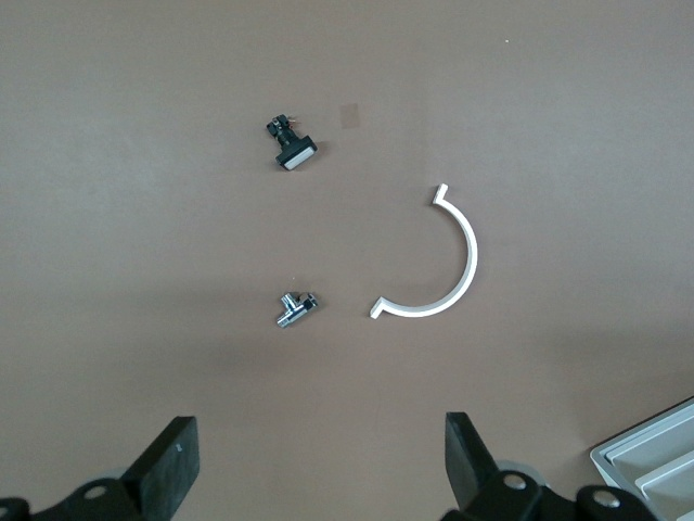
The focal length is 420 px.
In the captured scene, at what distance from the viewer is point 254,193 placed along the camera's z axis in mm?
555

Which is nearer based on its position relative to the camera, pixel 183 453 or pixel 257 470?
pixel 183 453

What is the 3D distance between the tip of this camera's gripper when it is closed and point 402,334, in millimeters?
416

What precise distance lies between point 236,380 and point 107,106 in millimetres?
405

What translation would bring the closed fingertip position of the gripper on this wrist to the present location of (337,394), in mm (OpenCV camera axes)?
(-7, 118, 422)

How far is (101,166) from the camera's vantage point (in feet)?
1.835

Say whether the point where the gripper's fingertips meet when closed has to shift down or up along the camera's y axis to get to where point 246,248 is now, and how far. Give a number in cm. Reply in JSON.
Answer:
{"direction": "up", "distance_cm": 8.5}

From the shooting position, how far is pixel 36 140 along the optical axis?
559 mm

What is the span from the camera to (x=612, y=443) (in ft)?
1.855

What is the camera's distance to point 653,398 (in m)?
0.565

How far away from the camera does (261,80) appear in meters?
0.536

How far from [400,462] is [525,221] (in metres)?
0.375

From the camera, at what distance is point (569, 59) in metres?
0.516

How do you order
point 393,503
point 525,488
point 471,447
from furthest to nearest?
point 393,503 → point 471,447 → point 525,488

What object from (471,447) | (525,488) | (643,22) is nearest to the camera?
(525,488)

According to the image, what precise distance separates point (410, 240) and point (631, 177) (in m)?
0.291

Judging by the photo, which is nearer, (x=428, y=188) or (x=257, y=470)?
(x=428, y=188)

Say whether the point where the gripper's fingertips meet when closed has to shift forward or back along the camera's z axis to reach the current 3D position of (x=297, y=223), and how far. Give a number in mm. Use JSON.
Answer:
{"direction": "forward", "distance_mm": 393}

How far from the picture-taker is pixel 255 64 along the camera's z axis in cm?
53.4

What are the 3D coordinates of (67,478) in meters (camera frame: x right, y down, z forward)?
(-0.422, 0.317, 0.622)

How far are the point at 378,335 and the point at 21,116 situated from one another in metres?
0.561

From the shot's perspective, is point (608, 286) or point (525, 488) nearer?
point (525, 488)

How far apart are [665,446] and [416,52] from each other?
59.3 cm

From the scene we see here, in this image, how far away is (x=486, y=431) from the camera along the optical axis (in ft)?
1.912

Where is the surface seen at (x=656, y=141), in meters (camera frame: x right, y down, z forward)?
(0.385, -0.155, 0.523)

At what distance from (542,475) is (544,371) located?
153 mm

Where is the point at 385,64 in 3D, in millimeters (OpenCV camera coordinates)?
(44, -252, 527)
